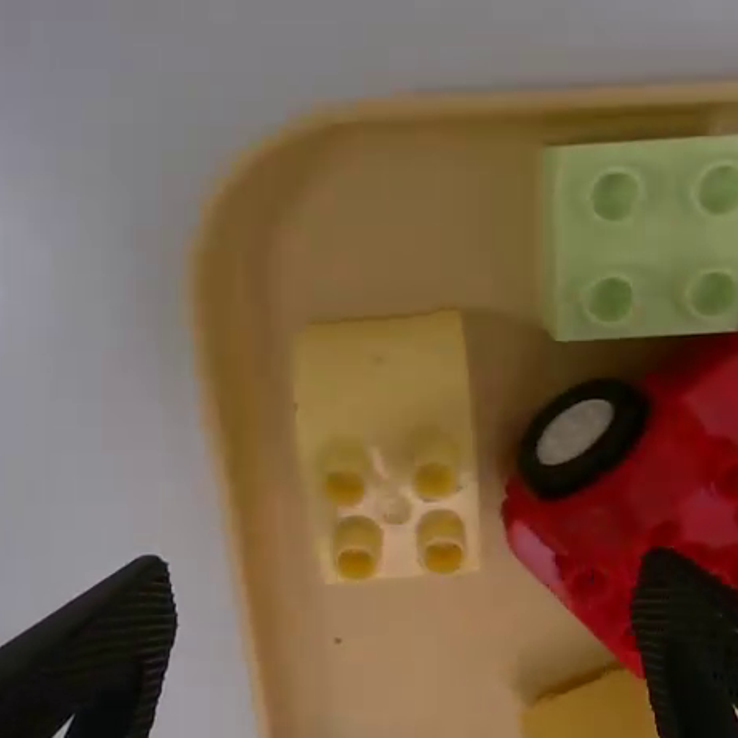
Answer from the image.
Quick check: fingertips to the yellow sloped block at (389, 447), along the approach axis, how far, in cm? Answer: 2.3 centimetres
